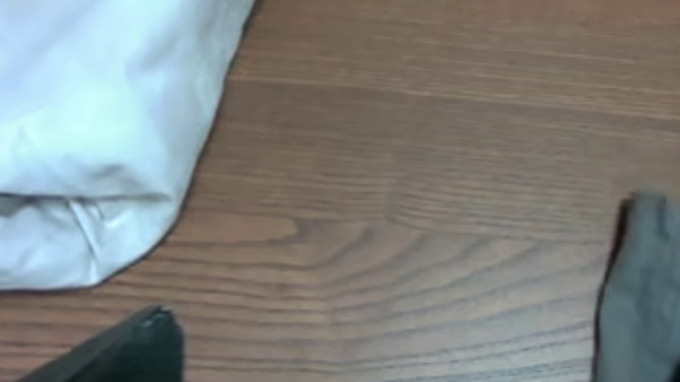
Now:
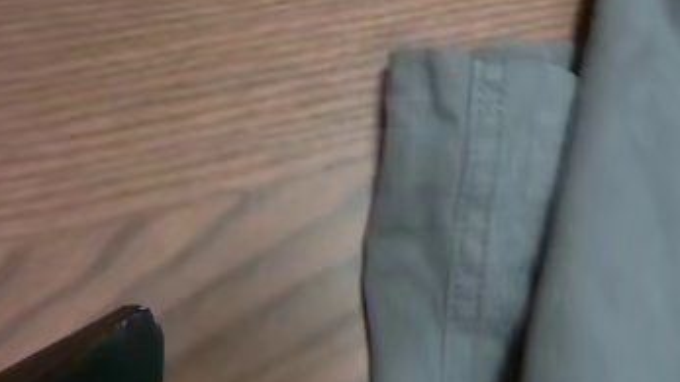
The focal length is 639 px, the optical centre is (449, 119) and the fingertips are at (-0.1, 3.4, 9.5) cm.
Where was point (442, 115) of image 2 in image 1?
[662, 234]
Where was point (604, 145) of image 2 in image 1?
out of view
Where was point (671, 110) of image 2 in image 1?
out of view
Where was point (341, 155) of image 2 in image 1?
[594, 238]
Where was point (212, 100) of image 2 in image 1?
[530, 188]
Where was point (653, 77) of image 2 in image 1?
out of view
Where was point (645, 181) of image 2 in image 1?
out of view
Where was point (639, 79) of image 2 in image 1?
out of view
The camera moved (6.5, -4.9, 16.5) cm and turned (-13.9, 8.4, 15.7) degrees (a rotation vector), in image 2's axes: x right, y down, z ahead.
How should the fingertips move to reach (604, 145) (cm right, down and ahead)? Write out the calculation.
In image 1: out of view, so can't triangulate
Estimated depth ≈ 20.7 cm
Right of the camera = (x − centre x) × depth ÷ focal length = (604 − 449) × 20.7 ÷ 639 = 5.0 cm
Down from the camera = (y − centre y) × depth ÷ focal length = (145 − 119) × 20.7 ÷ 639 = 0.8 cm
Offset = (right, down, depth) − fingertips = (5.0, 0.8, 20.7) − (-0.1, 3.4, 9.5) = (5.1, -2.6, 11.2) cm
Between the fingers? no
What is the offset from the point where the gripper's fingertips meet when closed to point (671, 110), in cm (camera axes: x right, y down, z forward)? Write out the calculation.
In image 1: out of view, so can't triangulate
Estimated depth ≈ 21.5 cm
Right of the camera = (x − centre x) × depth ÷ focal length = (671 − 449) × 21.5 ÷ 639 = 7.5 cm
Down from the camera = (y − centre y) × depth ÷ focal length = (110 − 119) × 21.5 ÷ 639 = -0.3 cm
Offset = (right, down, depth) − fingertips = (7.5, -0.3, 21.5) − (-0.1, 3.4, 9.5) = (7.6, -3.7, 12.0) cm
Between the fingers? no
